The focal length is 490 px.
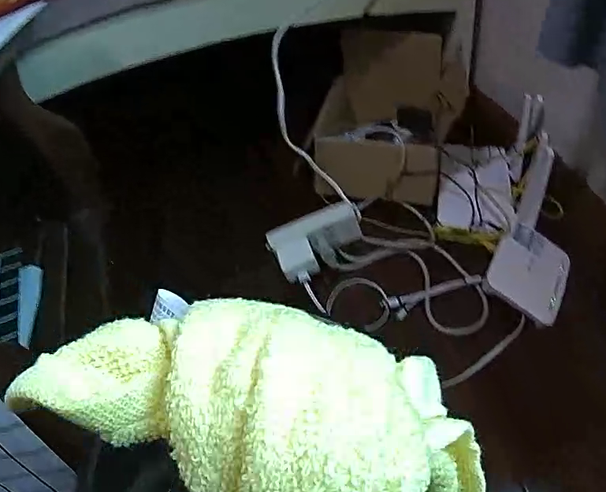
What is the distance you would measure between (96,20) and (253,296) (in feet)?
1.651

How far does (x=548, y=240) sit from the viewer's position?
2.183ft

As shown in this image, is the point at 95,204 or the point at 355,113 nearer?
the point at 95,204

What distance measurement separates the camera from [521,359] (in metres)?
0.570

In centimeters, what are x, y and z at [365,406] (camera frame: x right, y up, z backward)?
(1.2, -2.9, -8.5)

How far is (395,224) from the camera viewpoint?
0.755 m

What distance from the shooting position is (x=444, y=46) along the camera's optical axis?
882mm

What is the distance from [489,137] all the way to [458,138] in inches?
2.56

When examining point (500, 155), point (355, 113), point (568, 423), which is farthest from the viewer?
point (355, 113)

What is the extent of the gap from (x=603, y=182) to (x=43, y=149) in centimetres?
85.3

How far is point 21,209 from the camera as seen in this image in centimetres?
77.4

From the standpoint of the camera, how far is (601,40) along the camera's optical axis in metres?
0.428

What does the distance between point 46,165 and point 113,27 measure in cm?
24.1

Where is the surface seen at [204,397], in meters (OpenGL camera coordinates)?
(-0.019, -0.029, -0.089)

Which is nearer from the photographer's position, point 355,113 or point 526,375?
point 526,375

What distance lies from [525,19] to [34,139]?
81.2cm

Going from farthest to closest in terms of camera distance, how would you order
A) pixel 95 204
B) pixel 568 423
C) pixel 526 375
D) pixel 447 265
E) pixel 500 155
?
pixel 500 155
pixel 95 204
pixel 447 265
pixel 526 375
pixel 568 423

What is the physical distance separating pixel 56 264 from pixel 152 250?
170 millimetres

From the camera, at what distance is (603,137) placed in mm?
635

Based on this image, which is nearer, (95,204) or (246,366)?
(246,366)

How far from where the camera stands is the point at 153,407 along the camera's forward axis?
0.100 meters

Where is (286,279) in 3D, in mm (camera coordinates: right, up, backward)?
(-24, -49, -703)

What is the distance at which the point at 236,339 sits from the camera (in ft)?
0.319
